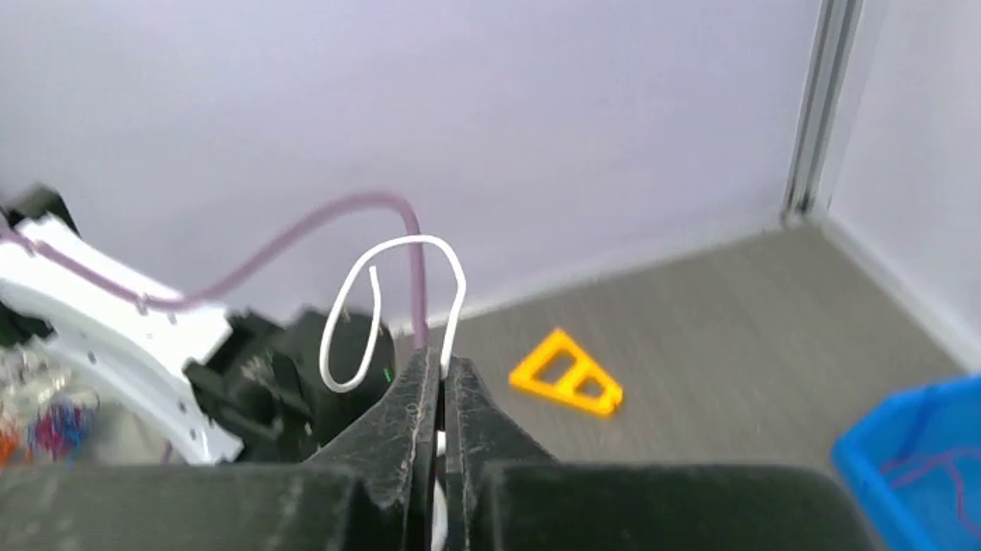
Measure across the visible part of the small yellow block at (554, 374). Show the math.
Actual size ≈ 11.1 cm
Opposite edges: (531, 351), (594, 414)
Size in the image = √((594 − 531)² + (414 − 351)²) = 89 px
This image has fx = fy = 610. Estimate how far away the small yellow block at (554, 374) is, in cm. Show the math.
Depth = focal length × actual size ÷ size in the image = 610 × 11.1 ÷ 89 = 76.1 cm
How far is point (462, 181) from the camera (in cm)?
79.8
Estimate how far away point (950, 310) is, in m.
0.677
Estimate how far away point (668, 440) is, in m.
0.651
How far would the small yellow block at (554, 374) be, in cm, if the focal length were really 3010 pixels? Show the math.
Depth = focal length × actual size ÷ size in the image = 3010 × 11.1 ÷ 89 = 375.4 cm
